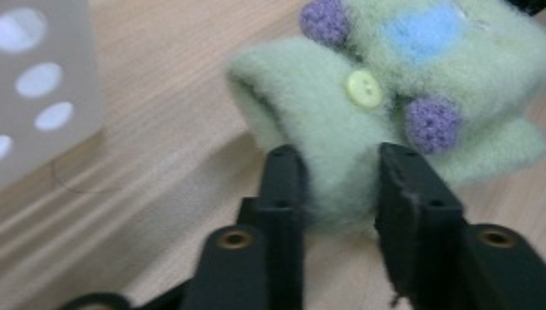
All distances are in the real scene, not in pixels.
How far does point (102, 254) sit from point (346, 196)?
67 mm

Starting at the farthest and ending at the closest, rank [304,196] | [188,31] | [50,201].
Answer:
[188,31]
[50,201]
[304,196]

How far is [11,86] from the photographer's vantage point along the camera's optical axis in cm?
8.3

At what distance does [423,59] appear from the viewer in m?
0.11

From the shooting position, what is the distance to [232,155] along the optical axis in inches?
5.22

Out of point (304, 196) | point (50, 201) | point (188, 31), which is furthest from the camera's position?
point (188, 31)

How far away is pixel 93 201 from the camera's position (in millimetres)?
116

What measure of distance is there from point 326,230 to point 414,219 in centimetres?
3.1

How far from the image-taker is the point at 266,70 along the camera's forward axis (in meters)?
0.10

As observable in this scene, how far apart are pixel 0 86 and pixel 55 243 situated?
0.05m

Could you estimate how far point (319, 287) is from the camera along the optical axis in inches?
4.69

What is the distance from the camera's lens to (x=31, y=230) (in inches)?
4.29

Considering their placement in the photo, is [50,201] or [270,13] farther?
[270,13]

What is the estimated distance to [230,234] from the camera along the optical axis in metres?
0.07

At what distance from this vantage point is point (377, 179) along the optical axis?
94mm

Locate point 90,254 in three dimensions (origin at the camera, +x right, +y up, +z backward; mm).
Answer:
(-48, -26, -109)

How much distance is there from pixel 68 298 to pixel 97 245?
0.01 meters

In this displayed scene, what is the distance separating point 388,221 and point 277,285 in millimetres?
29

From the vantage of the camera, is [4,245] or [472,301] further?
[4,245]

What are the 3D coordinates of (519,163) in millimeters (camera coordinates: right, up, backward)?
(80, -3, -121)

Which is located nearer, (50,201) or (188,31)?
(50,201)

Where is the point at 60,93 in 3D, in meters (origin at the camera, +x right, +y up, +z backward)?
(-0.049, 0.014, -0.096)

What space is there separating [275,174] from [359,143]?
0.94 inches
